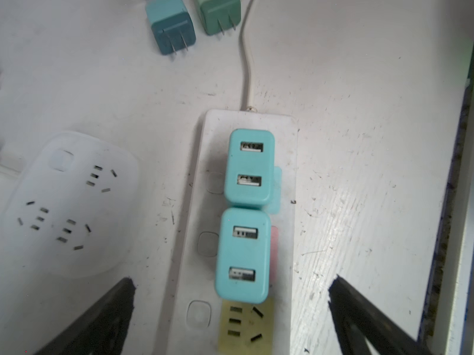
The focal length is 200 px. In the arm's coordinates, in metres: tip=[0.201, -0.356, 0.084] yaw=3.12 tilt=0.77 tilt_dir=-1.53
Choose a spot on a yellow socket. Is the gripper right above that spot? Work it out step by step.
Yellow socket: at (244, 325)
Going straight down, the gripper lands at: (229, 288)
Gap right in the image ≈ 0.008 m
Gap up in the image ≈ -0.030 m
Image right, in the arm's axes = (cos(yaw), sin(yaw)) = (cos(3.12), sin(3.12)) = (-1.000, 0.022)
Image up, in the arm's axes = (-sin(yaw), cos(yaw)) = (-0.022, -1.000)
Move = gap right * image right + gap up * image up = 0.008 * (-1.000, 0.022) + (-0.030) * (-0.022, -1.000) = (-0.007, 0.030) m
Target = tip + move = (0.201, -0.356) + (-0.007, 0.030) = (0.194, -0.326) m
Distance to move = sqrt((-0.007)^2 + 0.030^2) = 0.031 m
Lined up (within 0.02 m)? 0.031 >= 0.02, so no
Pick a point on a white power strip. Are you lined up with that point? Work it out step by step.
White power strip: at (209, 211)
Going straight down, the gripper lands at: (229, 288)
Gap right in the image ≈ -0.017 m
Gap up in the image ≈ 0.039 m
Image right, in the arm's axes = (cos(yaw), sin(yaw)) = (cos(3.12), sin(3.12)) = (-1.000, 0.022)
Image up, in the arm's axes = (-sin(yaw), cos(yaw)) = (-0.022, -1.000)
Move = gap right * image right + gap up * image up = -0.017 * (-1.000, 0.022) + 0.039 * (-0.022, -1.000) = (0.016, -0.039) m
Target = tip + move = (0.201, -0.356) + (0.016, -0.039) = (0.217, -0.395) m
Distance to move = sqrt(0.016^2 + (-0.039)^2) = 0.042 m
Lined up (within 0.02 m)? 0.042 >= 0.02, so no
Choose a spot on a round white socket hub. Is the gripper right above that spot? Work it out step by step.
Round white socket hub: at (70, 202)
Going straight down, the gripper lands at: (229, 288)
Gap right in the image ≈ -0.124 m
Gap up in the image ≈ 0.045 m
Image right, in the arm's axes = (cos(yaw), sin(yaw)) = (cos(3.12), sin(3.12)) = (-1.000, 0.022)
Image up, in the arm's axes = (-sin(yaw), cos(yaw)) = (-0.022, -1.000)
Move = gap right * image right + gap up * image up = -0.124 * (-1.000, 0.022) + 0.045 * (-0.022, -1.000) = (0.123, -0.048) m
Target = tip + move = (0.201, -0.356) + (0.123, -0.048) = (0.324, -0.404) m
Distance to move = sqrt(0.123^2 + (-0.048)^2) = 0.132 m
Lined up (within 0.02 m)? 0.132 >= 0.02, so no
